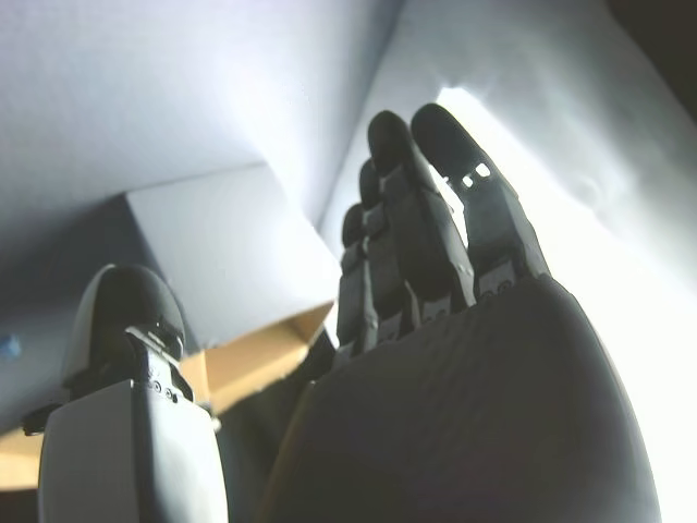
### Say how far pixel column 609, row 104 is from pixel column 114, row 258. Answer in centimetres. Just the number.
47.5

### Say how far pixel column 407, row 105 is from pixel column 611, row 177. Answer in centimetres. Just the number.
19.7

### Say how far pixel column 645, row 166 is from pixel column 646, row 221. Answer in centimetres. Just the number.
3.7

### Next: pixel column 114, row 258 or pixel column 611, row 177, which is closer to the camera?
pixel column 611, row 177

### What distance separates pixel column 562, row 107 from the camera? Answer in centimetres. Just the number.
23.9

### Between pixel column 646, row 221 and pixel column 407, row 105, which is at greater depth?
pixel column 407, row 105

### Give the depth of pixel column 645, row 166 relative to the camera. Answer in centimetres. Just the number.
23.3

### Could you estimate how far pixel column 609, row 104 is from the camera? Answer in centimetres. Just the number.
24.1

